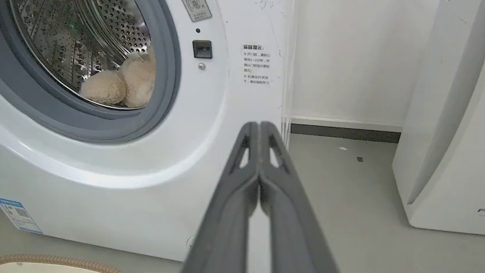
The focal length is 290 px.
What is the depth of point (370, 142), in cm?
94.4
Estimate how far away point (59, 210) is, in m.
0.569
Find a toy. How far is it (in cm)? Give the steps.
Location: (121, 84)
Endpoints: (82, 82), (125, 90)
Span in the image = √((125 − 82)² + (90 − 82)²) = 44 px
Actual span ≈ 7.9 cm
Depth = focal length × actual span / span in the image = 290 × 7.9 / 44 = 52.1 cm
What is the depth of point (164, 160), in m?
0.458
